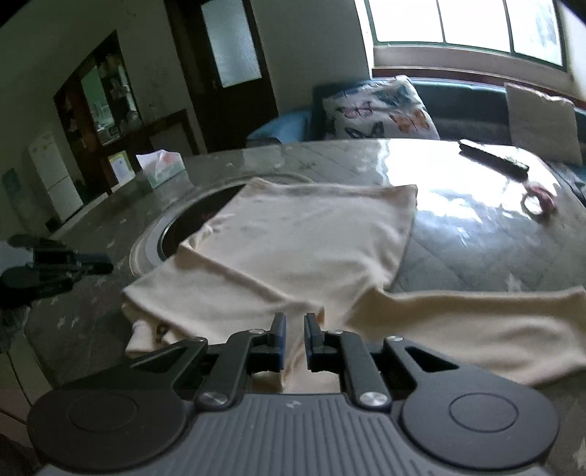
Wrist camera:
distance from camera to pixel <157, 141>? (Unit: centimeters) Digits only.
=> 249.8
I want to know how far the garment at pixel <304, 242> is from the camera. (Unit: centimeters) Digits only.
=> 30.6
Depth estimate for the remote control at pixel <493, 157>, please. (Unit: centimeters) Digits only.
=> 38.4
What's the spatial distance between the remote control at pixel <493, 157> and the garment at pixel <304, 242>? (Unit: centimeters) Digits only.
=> 40.6
